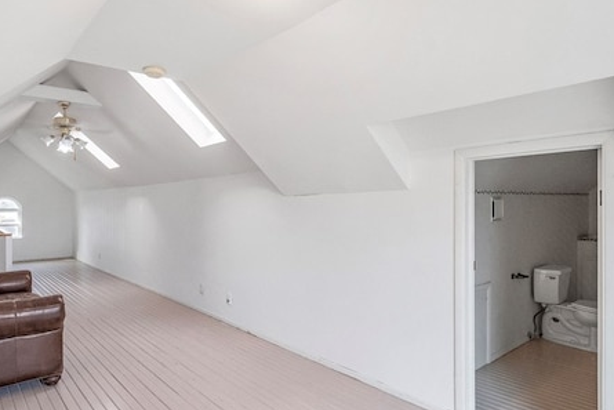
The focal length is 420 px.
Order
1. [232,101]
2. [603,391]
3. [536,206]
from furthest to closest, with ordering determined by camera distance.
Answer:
[536,206], [232,101], [603,391]

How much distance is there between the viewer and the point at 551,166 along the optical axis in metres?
3.74

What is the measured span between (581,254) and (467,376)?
9.76 feet

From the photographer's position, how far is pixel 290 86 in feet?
8.63

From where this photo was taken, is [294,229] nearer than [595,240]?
Yes

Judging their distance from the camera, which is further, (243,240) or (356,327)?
(243,240)

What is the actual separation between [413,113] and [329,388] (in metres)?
2.13

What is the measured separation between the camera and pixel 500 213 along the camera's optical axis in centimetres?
399

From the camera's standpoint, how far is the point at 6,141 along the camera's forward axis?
8.94m

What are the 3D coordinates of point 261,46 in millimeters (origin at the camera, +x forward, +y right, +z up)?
(2378, -272, 932)

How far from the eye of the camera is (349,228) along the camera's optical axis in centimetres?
348

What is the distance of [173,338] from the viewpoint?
14.2 feet

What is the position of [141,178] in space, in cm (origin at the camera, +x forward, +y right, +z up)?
(653, -270, 43)

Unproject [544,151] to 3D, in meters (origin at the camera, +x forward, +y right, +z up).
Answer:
(2.45, 1.31, 0.31)

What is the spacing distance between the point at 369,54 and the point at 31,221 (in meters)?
10.1

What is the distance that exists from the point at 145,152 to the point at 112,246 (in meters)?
3.25

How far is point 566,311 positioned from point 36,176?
10.4 metres

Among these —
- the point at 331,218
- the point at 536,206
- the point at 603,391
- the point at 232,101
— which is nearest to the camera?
the point at 603,391

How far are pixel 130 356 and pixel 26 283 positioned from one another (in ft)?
5.70

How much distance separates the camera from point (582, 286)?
497cm

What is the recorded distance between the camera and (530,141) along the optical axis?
97.8 inches

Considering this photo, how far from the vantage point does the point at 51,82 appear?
537cm

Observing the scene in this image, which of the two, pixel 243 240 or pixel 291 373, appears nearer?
pixel 291 373
